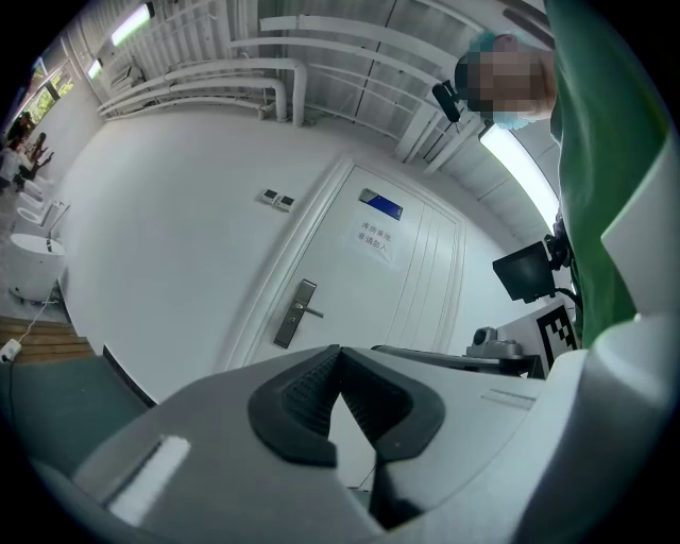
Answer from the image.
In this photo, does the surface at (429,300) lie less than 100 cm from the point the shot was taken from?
Yes.
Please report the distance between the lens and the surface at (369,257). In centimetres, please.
Estimated at 63.7 cm.
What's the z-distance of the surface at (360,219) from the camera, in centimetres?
I'd estimate 67.1 cm.
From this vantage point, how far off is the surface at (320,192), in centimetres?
Approximately 66.9 cm.
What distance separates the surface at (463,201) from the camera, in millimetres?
The surface at (463,201) sits about 822 mm away.
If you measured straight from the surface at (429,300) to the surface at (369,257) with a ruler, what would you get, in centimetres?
approx 32.7 cm
